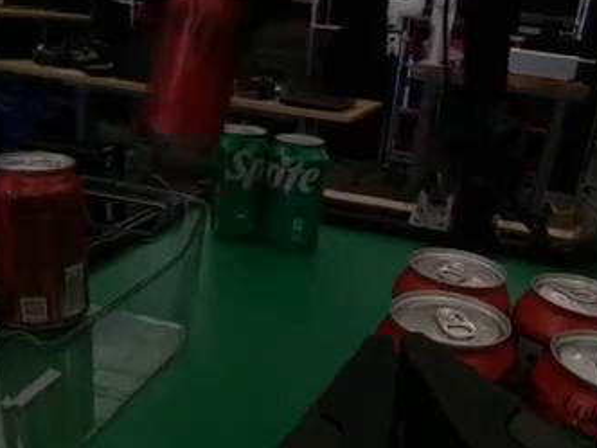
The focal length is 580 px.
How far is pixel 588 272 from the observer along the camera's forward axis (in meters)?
0.687

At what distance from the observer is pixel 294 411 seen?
0.383 metres

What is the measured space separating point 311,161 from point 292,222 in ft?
0.233

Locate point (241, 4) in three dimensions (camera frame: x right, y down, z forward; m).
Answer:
(-0.042, -0.166, 0.457)

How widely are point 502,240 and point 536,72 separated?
212.9 cm

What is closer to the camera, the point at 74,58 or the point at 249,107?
the point at 249,107

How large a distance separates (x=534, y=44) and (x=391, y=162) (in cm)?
106.9

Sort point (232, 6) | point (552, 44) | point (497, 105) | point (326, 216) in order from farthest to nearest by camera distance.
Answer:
point (552, 44)
point (326, 216)
point (497, 105)
point (232, 6)

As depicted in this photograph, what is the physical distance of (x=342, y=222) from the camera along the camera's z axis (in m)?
0.775

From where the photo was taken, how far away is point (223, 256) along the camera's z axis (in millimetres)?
635

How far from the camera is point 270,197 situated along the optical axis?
0.652 metres

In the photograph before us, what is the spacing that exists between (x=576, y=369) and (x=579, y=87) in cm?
264.3

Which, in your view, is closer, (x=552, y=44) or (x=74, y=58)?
(x=74, y=58)

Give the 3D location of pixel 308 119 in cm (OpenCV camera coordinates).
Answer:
(4.5, -42.9, 245.4)

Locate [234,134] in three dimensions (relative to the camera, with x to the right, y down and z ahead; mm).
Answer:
(-68, -96, 644)

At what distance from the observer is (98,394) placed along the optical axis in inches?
15.11

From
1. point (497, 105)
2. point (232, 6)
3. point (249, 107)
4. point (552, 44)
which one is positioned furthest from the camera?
point (552, 44)

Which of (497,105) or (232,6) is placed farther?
(497,105)

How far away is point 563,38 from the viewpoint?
11.180 ft

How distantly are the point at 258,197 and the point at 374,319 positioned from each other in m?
0.214

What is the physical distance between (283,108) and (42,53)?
4.497 ft

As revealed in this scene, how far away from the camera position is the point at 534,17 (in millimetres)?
3623

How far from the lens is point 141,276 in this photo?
565 millimetres
